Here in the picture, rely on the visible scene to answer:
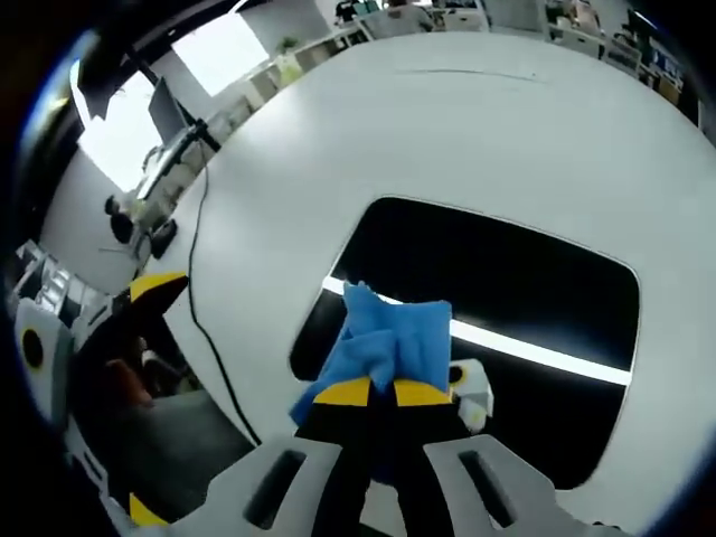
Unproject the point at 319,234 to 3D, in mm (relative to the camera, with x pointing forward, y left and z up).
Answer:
(199, 45, 35)

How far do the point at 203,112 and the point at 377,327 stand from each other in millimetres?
4752

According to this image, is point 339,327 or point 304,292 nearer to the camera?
point 339,327

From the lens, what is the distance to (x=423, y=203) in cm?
17.1

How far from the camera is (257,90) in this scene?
2.797 metres

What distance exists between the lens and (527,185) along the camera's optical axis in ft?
0.500

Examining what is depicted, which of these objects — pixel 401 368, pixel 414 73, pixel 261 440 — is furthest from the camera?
pixel 414 73

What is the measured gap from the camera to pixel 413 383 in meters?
0.099

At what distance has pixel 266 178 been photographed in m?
0.282

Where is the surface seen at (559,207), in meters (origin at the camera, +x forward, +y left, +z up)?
(0.135, -0.147, 0.052)

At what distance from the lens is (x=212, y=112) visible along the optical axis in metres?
2.686

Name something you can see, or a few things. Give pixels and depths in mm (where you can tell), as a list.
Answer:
- mirror (503, 292)
- cable (214, 349)
- cloth (392, 335): 112 mm

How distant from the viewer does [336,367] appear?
0.116 metres

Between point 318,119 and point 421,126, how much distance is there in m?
0.193

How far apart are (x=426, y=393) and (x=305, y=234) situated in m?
0.167

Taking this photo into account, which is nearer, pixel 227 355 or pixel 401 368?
pixel 401 368

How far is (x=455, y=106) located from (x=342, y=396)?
1.033 ft

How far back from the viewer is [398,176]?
0.652 ft
